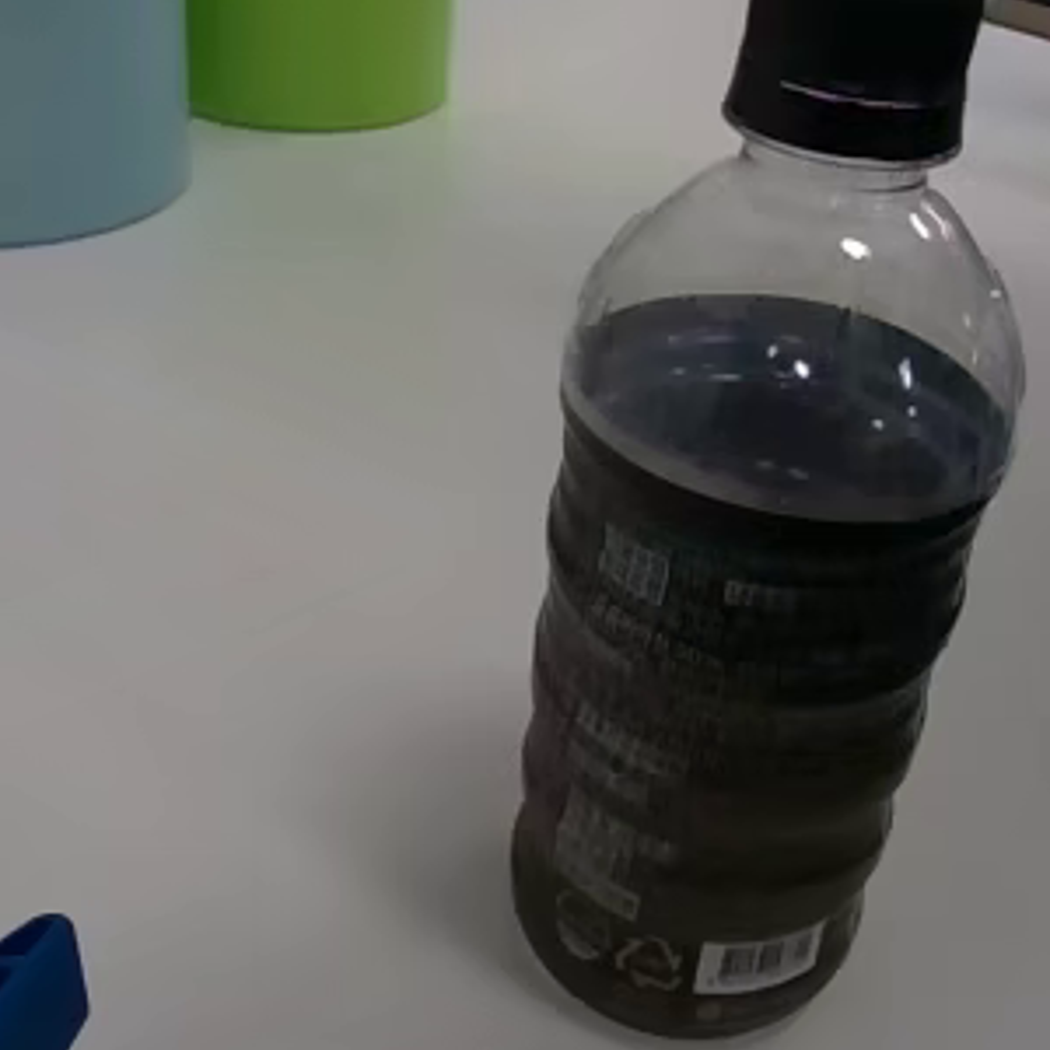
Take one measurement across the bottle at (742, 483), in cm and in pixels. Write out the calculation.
Real size ≈ 6.3 cm
Endpoints: (560, 451), (980, 525)
Apparent size = √((980 − 560)² + (525 − 451)²) = 426 px
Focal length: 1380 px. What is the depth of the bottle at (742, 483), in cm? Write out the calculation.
Depth = focal length × real size ÷ apparent size = 1380 × 6.3 ÷ 426 = 20.4 cm
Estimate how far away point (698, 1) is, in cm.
90.9
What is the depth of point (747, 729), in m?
0.21
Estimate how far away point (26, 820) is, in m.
0.28
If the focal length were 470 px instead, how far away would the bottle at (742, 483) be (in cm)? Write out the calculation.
Depth = focal length × real size ÷ apparent size = 470 × 6.3 ÷ 426 = 7.0 cm
